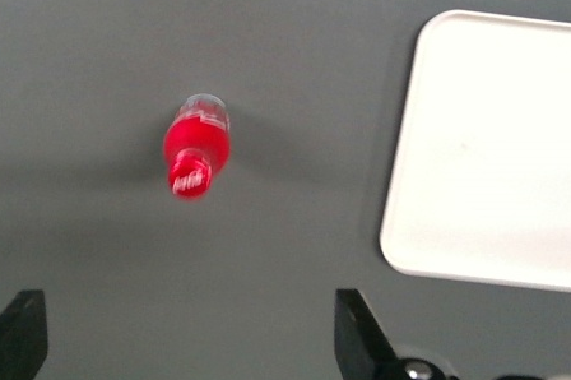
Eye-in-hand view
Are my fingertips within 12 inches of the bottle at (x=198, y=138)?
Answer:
Yes
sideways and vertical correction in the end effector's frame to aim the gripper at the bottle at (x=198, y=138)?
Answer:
0.1 inches left and 1.0 inches up
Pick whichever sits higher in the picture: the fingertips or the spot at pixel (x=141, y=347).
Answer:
The fingertips
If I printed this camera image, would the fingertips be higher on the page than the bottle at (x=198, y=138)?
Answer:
No
